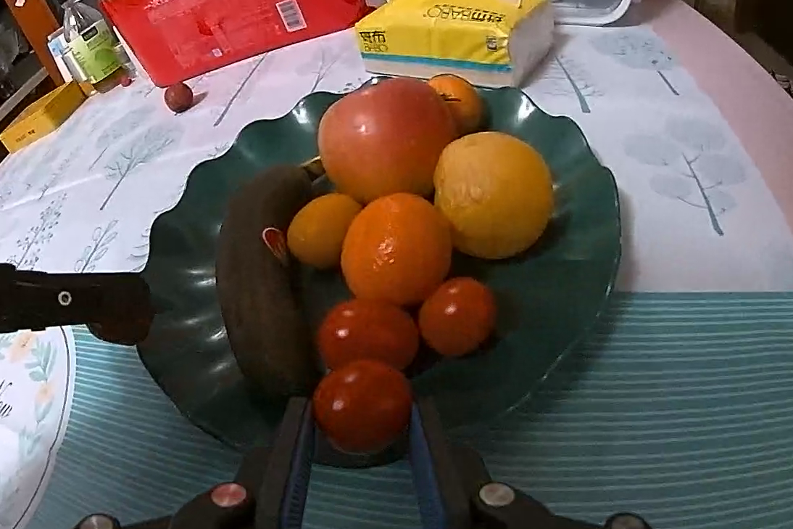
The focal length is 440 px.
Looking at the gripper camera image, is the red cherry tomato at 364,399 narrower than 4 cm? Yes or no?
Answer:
Yes.
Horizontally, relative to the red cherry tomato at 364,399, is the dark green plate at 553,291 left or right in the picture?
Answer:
right
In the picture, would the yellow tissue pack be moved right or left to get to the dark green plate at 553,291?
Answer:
right
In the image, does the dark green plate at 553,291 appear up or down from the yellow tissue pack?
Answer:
down
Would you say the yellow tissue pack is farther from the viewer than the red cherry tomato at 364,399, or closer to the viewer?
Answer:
farther
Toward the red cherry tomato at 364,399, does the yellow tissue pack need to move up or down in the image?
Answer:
down
